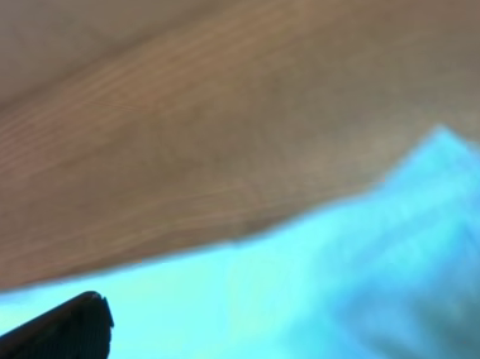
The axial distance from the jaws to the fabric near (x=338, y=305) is 4.0 in.
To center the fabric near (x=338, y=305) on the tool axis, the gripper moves 0.8 in to the right and 3.7 in down.
